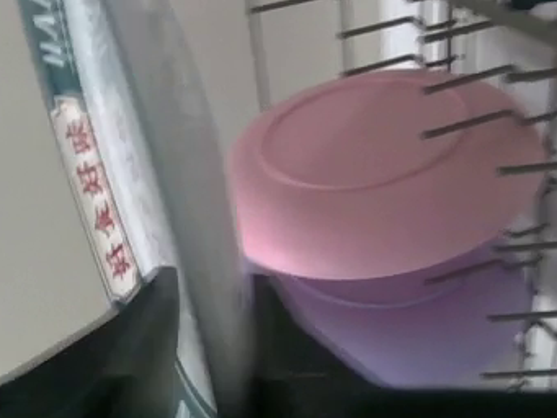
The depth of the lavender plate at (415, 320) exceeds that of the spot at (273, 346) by 27.0 centimetres.
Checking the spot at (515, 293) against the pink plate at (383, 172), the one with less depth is the pink plate at (383, 172).
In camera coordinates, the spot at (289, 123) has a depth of 37.1 centimetres.
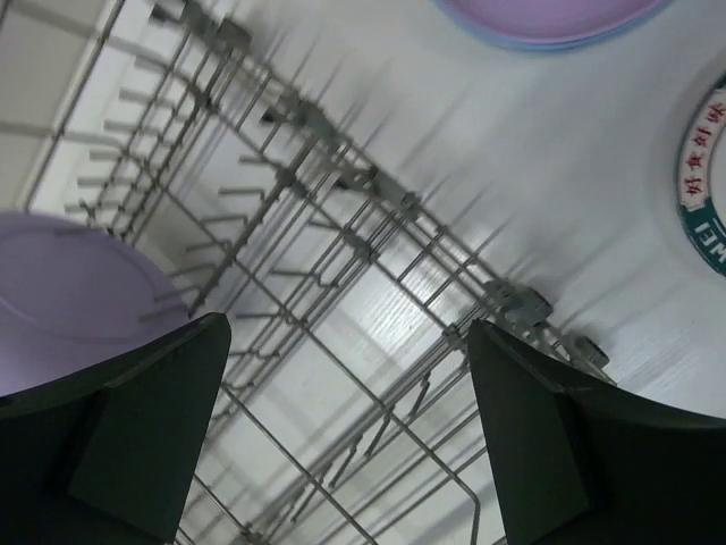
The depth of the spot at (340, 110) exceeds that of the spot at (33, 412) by 30.6 centimetres.
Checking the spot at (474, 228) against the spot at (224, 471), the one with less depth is the spot at (474, 228).
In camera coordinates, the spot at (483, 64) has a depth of 33.1 centimetres.
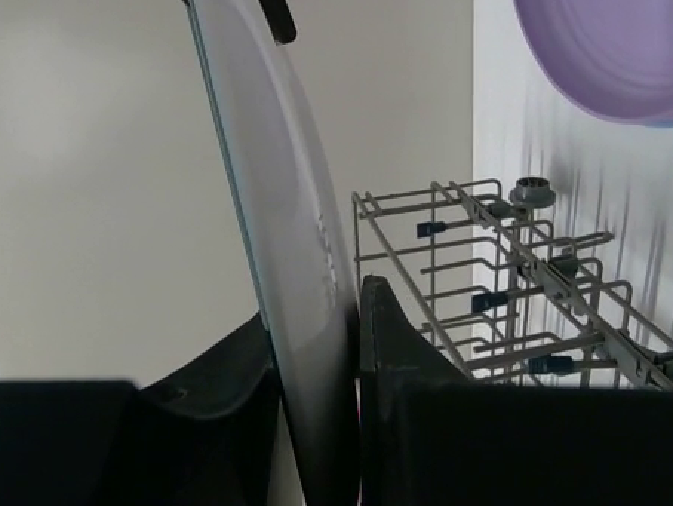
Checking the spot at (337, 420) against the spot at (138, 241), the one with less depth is the spot at (337, 420).
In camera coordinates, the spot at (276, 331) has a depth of 9.1 centimetres.
